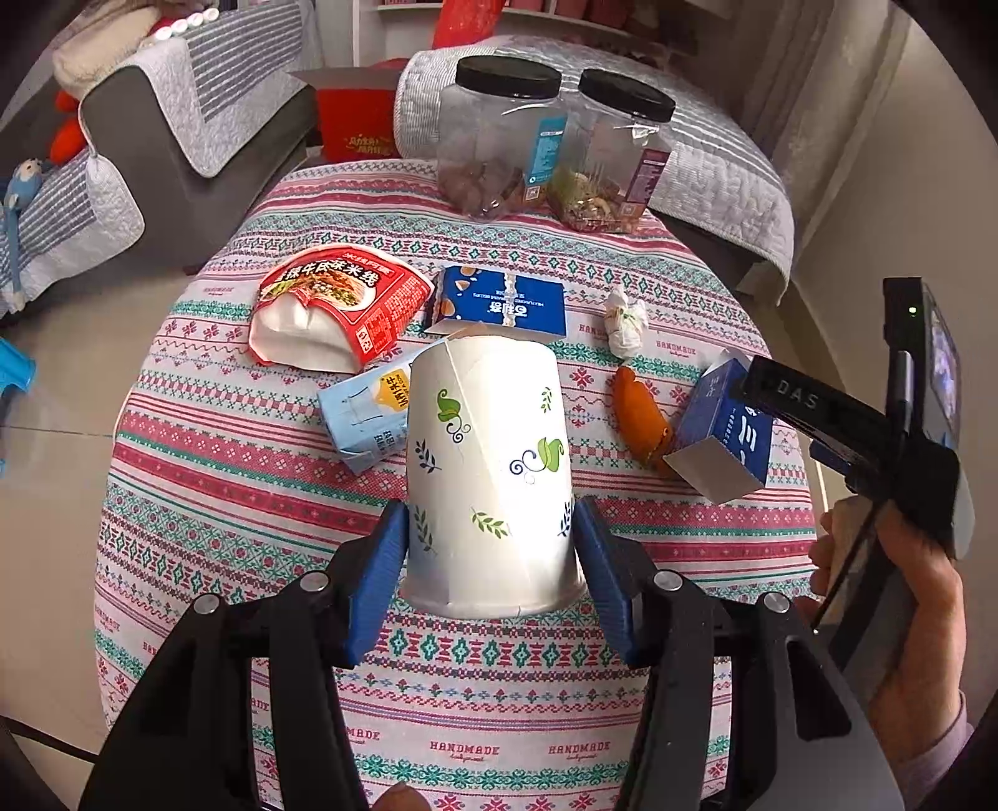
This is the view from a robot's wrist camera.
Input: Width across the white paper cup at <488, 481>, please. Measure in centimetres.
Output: 4.8
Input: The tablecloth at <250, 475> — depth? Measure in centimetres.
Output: 21.9
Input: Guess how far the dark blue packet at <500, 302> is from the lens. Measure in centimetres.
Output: 28.1
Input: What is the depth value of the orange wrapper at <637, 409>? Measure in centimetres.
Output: 25.6
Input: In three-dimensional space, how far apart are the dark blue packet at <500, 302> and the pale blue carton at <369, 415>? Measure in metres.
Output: 0.134
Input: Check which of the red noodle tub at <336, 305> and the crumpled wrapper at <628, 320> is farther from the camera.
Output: crumpled wrapper
